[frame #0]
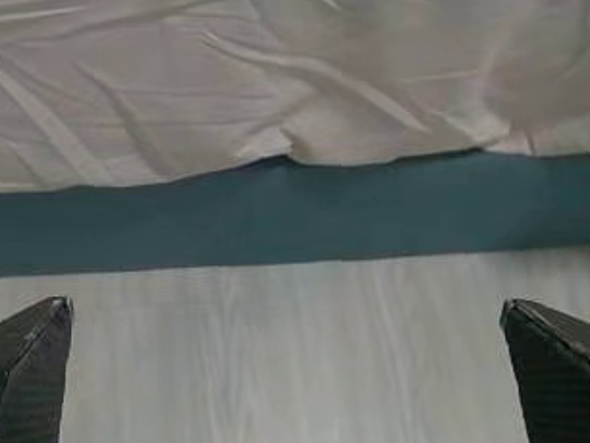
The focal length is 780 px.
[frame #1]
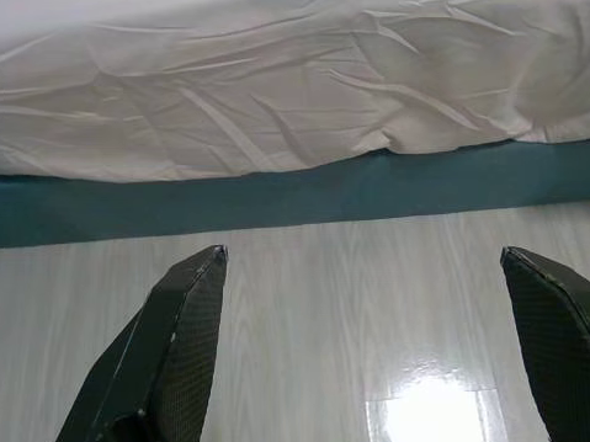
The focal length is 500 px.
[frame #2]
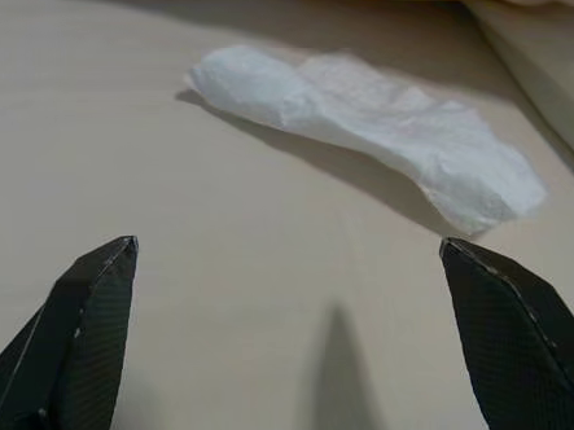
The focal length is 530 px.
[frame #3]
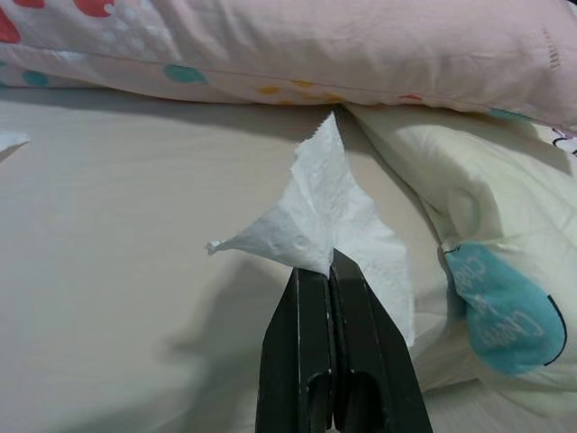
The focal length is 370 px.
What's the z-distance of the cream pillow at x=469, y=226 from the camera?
0.255 metres

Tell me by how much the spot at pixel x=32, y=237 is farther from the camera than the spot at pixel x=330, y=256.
0.122 metres

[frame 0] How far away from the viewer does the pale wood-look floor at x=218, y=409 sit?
0.755 metres

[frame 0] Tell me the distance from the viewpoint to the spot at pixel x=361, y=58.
0.536 metres

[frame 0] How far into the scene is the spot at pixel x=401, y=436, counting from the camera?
0.767 metres

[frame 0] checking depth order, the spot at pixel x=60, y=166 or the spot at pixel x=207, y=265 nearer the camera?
The spot at pixel x=60, y=166

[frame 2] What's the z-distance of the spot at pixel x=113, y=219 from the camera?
0.165 metres

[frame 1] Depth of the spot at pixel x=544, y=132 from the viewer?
0.603 metres

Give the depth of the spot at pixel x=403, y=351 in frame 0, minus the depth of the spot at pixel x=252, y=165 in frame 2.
0.620 metres

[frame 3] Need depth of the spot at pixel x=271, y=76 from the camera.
0.268 metres

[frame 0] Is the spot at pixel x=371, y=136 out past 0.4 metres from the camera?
Yes

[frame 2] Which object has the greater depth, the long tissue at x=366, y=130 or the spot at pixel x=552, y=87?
The spot at pixel x=552, y=87

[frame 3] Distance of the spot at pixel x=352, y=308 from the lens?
0.078 metres

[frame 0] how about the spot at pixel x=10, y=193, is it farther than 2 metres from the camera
No

